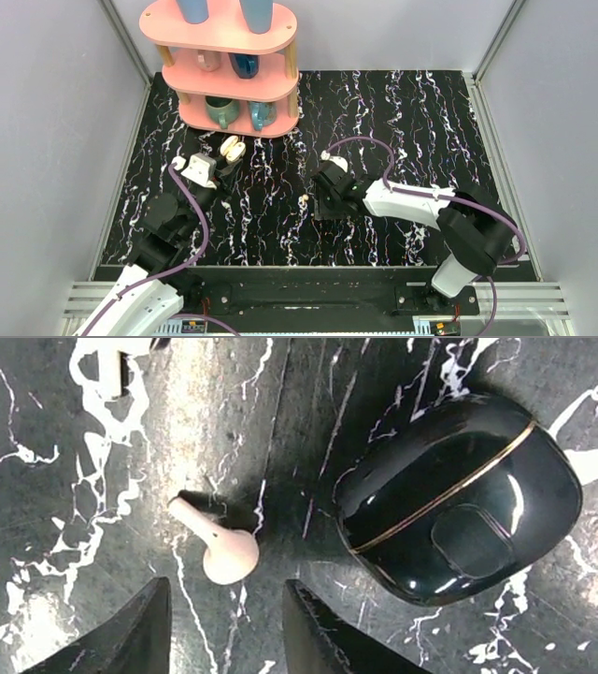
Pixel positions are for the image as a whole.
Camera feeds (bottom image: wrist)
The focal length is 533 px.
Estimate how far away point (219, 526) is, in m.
0.17
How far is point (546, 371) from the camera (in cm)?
12.6
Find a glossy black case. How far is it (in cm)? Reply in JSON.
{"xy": [457, 498], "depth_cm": 12.1}
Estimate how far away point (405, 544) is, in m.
0.13
